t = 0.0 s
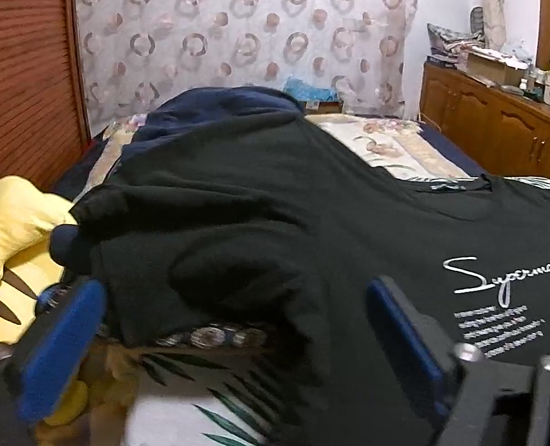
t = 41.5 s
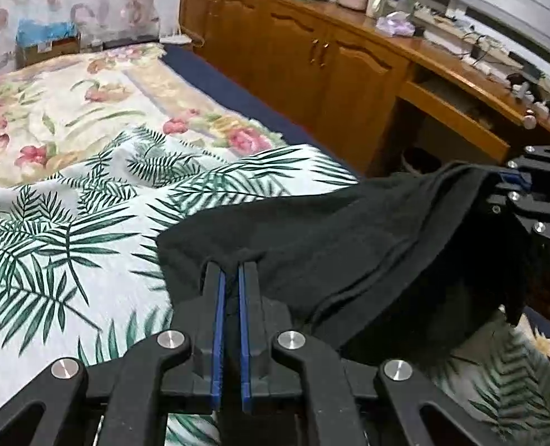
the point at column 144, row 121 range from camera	29.6 in
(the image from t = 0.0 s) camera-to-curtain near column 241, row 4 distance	65.5 in
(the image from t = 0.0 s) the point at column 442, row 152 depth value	47.1 in
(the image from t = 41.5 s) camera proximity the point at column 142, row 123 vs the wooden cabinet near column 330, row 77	the point at column 142, row 123
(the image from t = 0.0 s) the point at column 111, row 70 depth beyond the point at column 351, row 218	57.5 in
